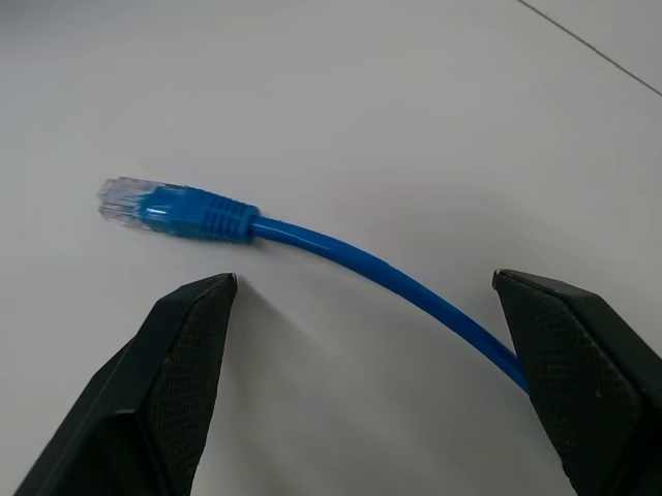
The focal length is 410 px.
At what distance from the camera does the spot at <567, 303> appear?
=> 7.1 centimeters
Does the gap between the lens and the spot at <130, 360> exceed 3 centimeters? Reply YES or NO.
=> YES
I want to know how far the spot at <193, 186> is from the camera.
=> 11.7 centimeters
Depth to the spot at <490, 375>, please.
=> 10.0 centimeters
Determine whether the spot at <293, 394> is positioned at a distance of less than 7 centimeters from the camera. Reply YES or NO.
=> NO
